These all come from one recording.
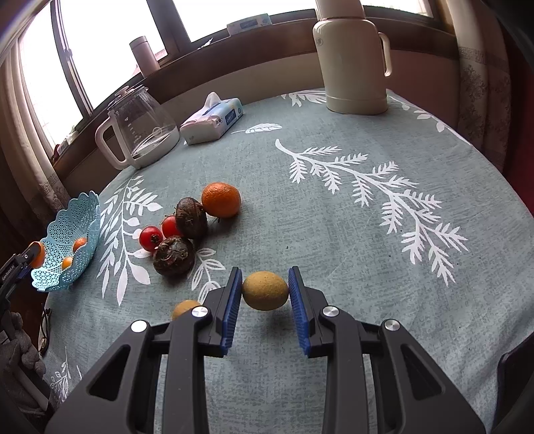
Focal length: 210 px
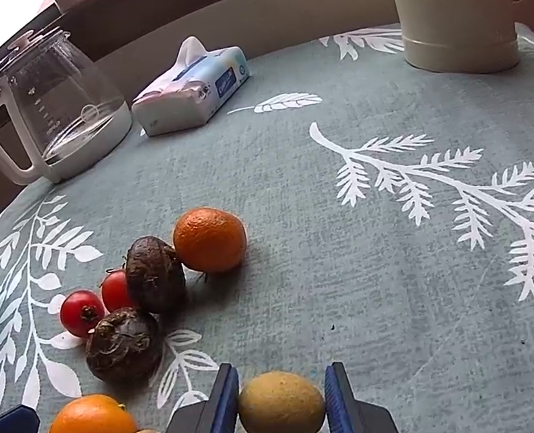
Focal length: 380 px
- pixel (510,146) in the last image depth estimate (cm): 20.7
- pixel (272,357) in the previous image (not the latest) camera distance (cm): 10.7
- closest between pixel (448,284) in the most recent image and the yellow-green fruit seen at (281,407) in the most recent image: yellow-green fruit seen at (281,407) in the most recent image
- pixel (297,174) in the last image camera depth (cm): 25.8
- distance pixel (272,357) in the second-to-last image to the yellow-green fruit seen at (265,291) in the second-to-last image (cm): 4.5
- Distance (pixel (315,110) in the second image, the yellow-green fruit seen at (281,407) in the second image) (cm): 26.3
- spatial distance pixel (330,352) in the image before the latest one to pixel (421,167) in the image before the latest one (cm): 21.7
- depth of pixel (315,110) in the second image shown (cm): 31.8
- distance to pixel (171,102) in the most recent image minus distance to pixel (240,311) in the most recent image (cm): 21.0
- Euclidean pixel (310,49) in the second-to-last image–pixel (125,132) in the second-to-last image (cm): 54.8
